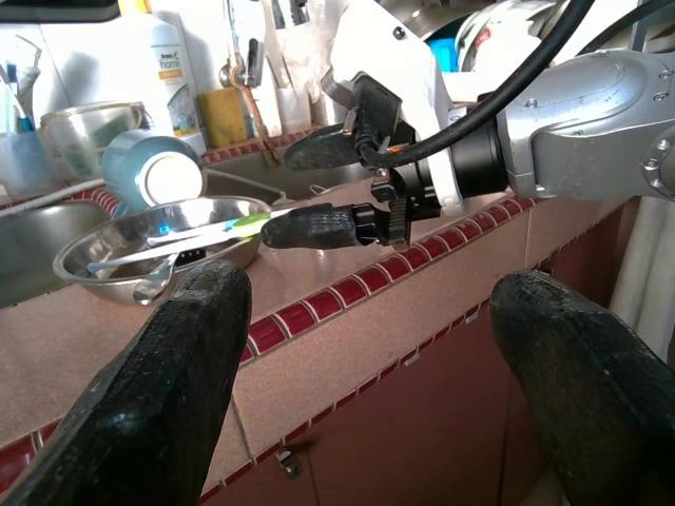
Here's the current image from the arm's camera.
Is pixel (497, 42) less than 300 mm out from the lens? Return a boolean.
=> false
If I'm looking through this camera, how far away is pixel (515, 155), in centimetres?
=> 18.1
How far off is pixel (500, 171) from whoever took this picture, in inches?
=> 7.7
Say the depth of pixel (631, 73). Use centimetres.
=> 16.0
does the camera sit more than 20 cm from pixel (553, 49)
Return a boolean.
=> false
